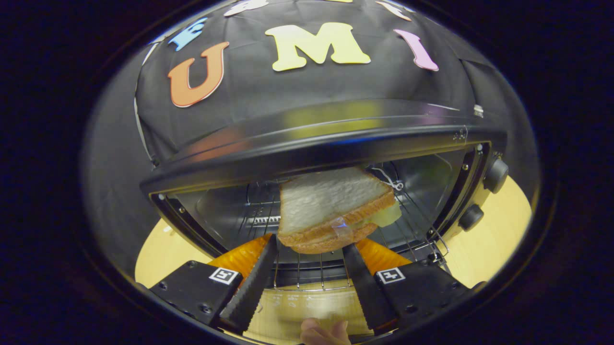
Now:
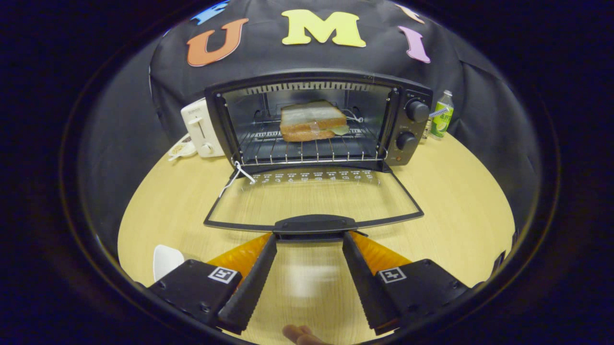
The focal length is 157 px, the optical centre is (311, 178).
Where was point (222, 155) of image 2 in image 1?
hidden
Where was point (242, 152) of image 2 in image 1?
hidden
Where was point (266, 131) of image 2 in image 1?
[268, 213]
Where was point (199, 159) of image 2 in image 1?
hidden
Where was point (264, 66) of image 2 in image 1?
[257, 103]
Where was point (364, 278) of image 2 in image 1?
on the gripper
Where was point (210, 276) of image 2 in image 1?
on the gripper
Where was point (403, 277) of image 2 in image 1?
on the gripper
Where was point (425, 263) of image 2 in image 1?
on the gripper
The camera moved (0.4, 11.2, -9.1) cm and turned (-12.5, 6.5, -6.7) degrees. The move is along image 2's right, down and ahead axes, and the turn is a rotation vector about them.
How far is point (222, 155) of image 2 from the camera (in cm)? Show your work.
Same point in image 1: hidden, so can't triangulate
Estimated depth ≈ 32.3 cm
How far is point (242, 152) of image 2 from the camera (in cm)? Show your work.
Same point in image 1: hidden, so can't triangulate
Estimated depth ≈ 23.9 cm
